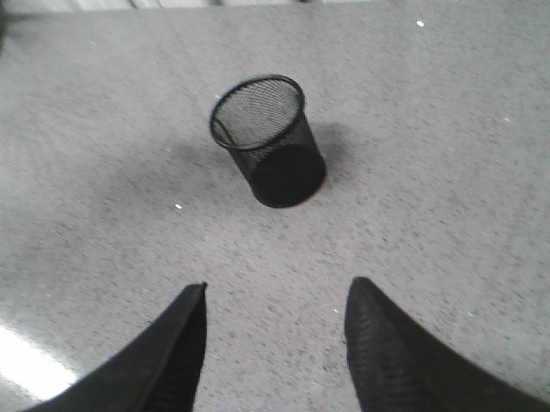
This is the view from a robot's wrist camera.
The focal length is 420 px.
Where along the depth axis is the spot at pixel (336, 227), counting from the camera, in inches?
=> around 15.3 inches
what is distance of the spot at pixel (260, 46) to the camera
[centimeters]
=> around 59.8 centimeters
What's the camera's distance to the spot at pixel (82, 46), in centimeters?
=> around 77.4 centimeters
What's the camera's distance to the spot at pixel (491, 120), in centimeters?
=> around 40.4 centimeters
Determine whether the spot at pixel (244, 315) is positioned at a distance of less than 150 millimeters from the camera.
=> nope
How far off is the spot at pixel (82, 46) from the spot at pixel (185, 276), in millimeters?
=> around 571 millimeters
